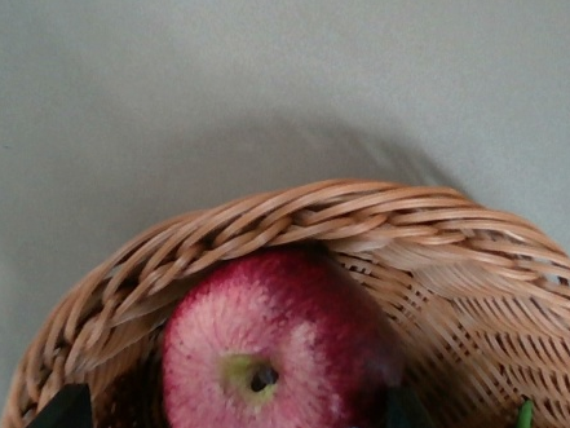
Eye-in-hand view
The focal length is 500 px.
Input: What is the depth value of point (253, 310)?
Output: It's roughly 5.4 inches from the lens.
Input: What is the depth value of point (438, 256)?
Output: It's roughly 6.6 inches from the lens.
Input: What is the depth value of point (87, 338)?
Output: It's roughly 5.7 inches from the lens.
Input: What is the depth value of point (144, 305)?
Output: It's roughly 6.1 inches from the lens.
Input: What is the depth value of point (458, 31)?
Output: It's roughly 8.0 inches from the lens.
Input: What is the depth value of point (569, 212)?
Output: It's roughly 8.9 inches from the lens.
